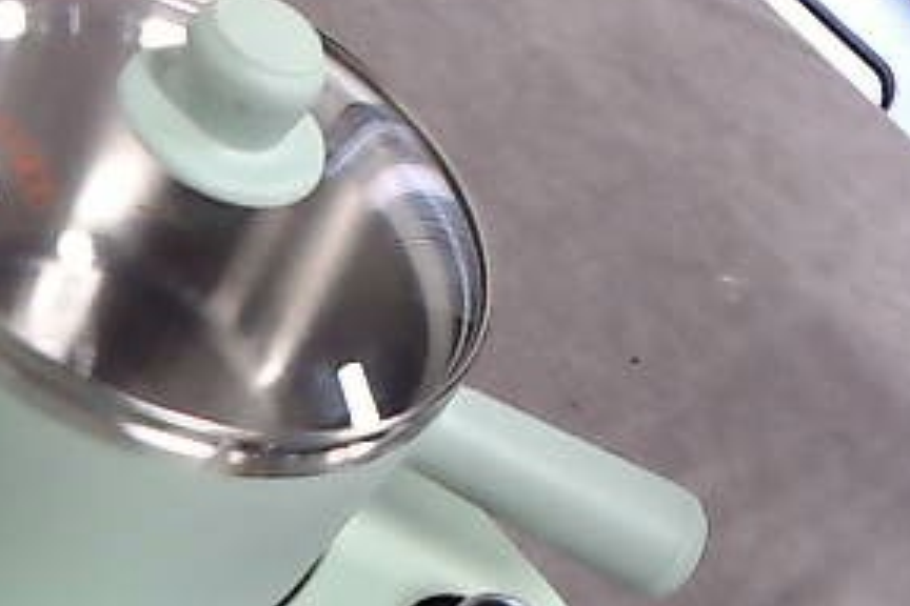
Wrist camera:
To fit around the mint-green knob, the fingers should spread 0.042 m.
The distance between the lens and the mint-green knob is 0.305 m.
